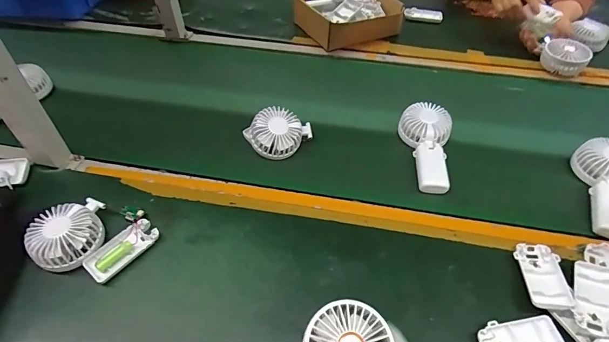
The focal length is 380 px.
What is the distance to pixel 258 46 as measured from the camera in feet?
2.90

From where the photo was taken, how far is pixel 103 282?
487mm

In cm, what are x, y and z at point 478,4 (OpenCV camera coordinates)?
(46.5, -44.8, 101.2)

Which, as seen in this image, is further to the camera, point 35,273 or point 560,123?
point 560,123

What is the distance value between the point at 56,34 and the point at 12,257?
69.2 cm

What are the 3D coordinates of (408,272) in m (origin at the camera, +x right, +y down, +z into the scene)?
(0.137, 0.134, 0.499)

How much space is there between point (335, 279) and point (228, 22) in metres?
0.80

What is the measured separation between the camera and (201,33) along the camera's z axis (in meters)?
0.91

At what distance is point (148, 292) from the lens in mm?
489

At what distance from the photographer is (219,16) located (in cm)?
100.9

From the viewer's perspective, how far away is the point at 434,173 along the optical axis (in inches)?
23.29

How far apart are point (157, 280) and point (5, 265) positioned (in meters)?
0.19

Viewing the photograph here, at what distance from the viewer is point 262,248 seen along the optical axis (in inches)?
20.44

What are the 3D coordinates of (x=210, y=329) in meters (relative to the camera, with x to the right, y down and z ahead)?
(-0.115, 0.195, 0.463)

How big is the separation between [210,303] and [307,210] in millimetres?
186

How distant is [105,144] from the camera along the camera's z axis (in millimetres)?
708

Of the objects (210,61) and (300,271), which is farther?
(210,61)

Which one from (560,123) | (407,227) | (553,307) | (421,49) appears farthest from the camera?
(421,49)

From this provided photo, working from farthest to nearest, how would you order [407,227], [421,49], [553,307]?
[421,49]
[407,227]
[553,307]

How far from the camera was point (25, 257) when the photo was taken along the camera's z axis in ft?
1.61

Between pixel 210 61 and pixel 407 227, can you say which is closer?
pixel 407 227

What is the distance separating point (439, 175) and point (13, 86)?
2.038ft

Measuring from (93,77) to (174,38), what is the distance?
8.06 inches
